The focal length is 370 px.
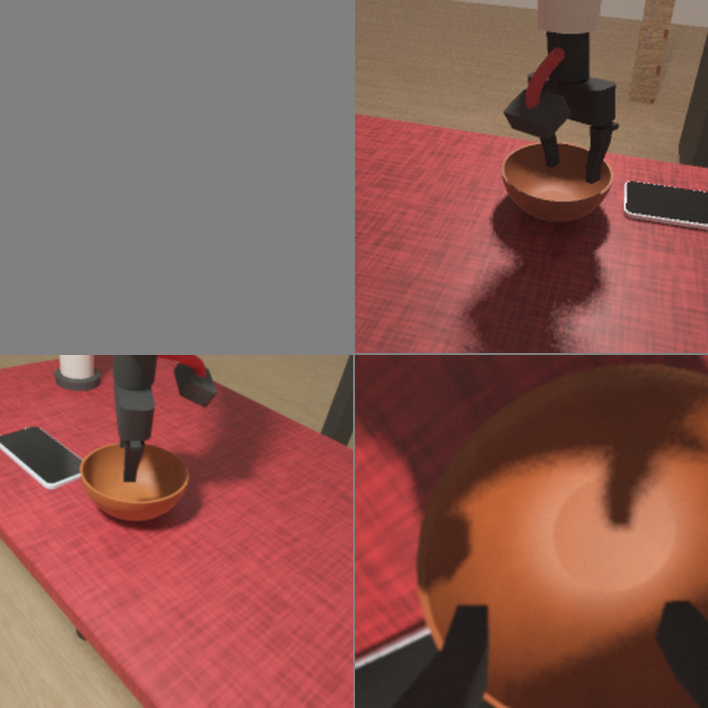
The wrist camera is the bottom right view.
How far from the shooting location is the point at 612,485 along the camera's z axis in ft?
0.48

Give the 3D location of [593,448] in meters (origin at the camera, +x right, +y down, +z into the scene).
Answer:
(0.024, -0.032, 0.139)

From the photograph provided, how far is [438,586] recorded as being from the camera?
0.401 feet

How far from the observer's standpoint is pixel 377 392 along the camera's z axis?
0.14 meters

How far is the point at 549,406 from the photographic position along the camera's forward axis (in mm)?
105

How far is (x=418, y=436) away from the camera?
15.0 centimetres

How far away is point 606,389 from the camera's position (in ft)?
0.34

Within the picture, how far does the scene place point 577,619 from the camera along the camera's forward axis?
0.17 metres

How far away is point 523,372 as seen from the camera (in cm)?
13.7

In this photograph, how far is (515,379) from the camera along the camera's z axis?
13.8 cm
